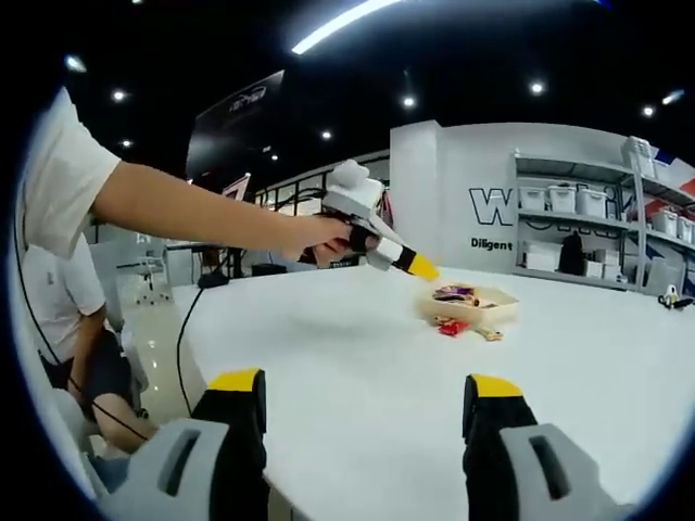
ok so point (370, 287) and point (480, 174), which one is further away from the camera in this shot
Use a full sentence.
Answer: When point (370, 287) and point (480, 174) are compared by camera distance, the farther is point (480, 174).
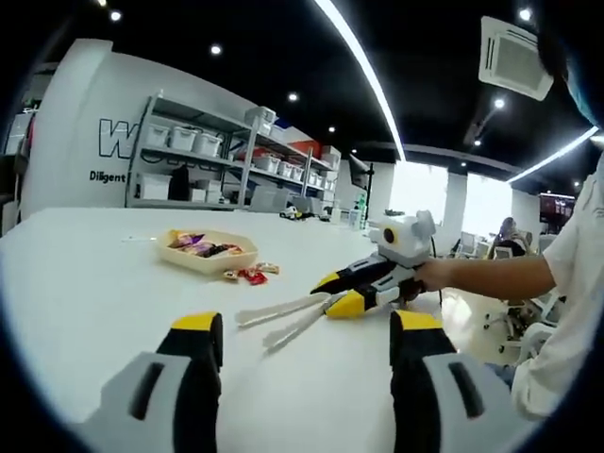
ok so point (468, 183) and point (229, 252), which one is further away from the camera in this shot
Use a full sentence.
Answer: When point (468, 183) and point (229, 252) are compared by camera distance, the farther is point (468, 183).
